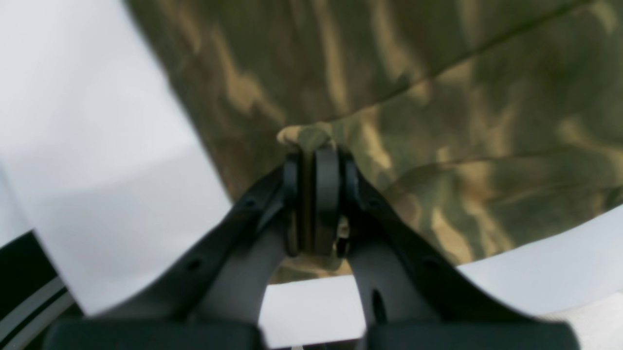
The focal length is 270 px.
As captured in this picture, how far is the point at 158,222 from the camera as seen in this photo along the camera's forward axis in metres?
0.212

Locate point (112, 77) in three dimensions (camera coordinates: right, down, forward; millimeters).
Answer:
(-140, -69, 180)

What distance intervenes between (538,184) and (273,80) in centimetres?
17.3

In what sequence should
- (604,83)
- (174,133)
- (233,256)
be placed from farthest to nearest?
(174,133) → (604,83) → (233,256)

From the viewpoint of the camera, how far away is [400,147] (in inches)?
6.47

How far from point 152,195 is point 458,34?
231mm

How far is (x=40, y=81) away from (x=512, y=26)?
0.309 metres

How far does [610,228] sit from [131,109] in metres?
0.323

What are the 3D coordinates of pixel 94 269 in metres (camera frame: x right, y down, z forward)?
(-0.207, 0.085, 0.243)

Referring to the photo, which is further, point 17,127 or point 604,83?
point 17,127

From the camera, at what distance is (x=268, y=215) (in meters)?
0.082

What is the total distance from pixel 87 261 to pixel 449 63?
331mm

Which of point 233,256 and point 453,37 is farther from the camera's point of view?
point 453,37

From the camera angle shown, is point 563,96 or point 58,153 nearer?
point 563,96

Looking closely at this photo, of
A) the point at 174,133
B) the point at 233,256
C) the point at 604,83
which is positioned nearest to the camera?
the point at 233,256

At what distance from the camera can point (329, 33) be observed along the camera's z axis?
14.8 centimetres

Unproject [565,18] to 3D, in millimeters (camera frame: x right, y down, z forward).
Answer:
(123, -79, 128)

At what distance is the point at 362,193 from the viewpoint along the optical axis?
0.298 feet

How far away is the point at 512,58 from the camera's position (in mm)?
140

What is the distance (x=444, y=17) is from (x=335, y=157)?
10.6 cm

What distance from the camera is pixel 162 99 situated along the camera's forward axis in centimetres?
17.9

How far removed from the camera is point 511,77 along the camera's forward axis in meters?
0.144

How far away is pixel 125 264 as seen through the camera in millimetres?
234
